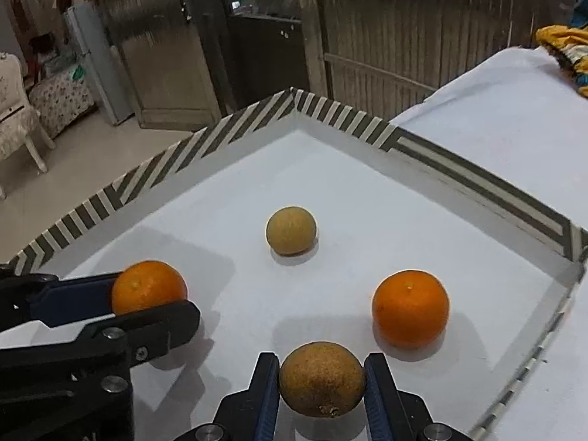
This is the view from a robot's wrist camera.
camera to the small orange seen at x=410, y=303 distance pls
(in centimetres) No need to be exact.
It's about 13 cm away.

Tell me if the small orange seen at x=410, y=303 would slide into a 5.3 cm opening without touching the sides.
Yes

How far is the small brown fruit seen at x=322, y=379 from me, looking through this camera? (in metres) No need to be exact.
It's about 0.11 m away.

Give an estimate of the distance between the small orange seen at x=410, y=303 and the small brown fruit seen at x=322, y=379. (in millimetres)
It comes to 47 mm.

